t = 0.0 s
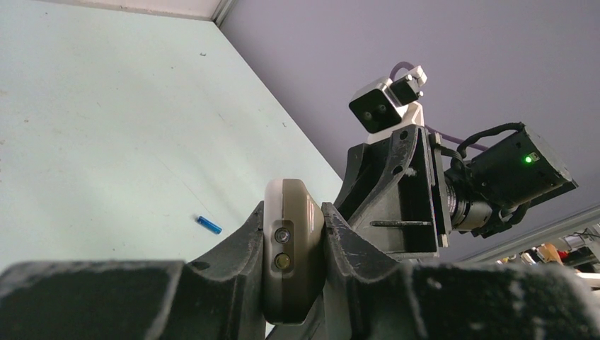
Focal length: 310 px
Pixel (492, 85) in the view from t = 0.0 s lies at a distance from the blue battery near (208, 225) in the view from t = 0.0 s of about 67.9 centimetres.
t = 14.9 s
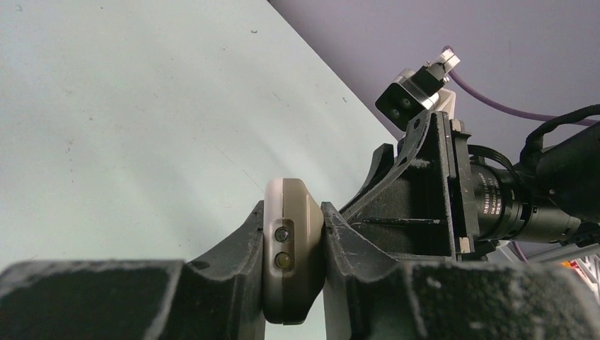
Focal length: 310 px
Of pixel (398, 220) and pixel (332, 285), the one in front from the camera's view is pixel (332, 285).
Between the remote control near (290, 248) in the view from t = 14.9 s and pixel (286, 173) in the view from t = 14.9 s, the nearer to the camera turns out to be the remote control near (290, 248) in the view from t = 14.9 s.
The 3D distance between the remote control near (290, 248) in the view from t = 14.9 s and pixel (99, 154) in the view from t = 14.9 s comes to 40.1 centimetres.
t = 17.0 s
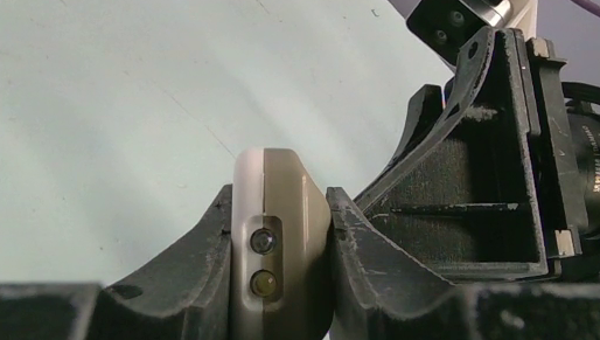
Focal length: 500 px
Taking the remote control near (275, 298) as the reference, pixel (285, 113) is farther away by 45.9 centimetres.
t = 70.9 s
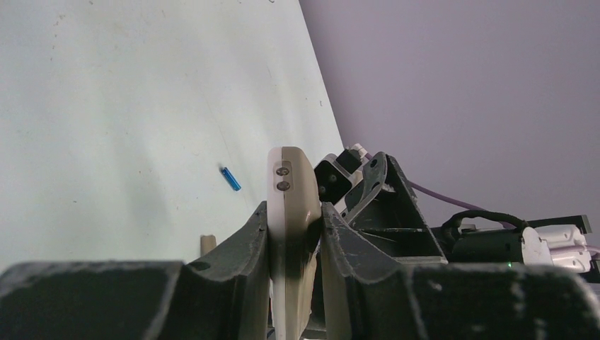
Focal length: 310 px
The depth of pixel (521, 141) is 69.1 centimetres.
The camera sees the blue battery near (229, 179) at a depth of 48.7 centimetres.
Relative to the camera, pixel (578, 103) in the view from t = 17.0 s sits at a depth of 23.5 centimetres.
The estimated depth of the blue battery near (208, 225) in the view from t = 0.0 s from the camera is 50.5 centimetres.
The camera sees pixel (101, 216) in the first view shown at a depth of 41.2 centimetres.
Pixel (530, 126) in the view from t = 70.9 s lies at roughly 67.6 centimetres from the camera.
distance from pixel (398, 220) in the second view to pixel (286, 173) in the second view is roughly 36.5 centimetres
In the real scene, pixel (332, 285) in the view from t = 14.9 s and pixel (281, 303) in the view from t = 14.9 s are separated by 1.7 centimetres, point to point.
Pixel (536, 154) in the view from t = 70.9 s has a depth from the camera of 68.1 centimetres.
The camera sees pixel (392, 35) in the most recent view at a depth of 79.0 centimetres.
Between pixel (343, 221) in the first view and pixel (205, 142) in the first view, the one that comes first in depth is pixel (343, 221) in the first view.
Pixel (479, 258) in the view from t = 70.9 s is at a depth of 24.6 centimetres.
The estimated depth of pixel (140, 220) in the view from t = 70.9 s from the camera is 36.3 centimetres.
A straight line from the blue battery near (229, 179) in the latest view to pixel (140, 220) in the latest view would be 15.4 centimetres long.
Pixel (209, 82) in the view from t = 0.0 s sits 73.2 centimetres from the camera.
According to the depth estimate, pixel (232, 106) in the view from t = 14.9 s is 56.8 centimetres from the camera.
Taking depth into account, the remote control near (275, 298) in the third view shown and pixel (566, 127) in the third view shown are 15.6 centimetres apart.
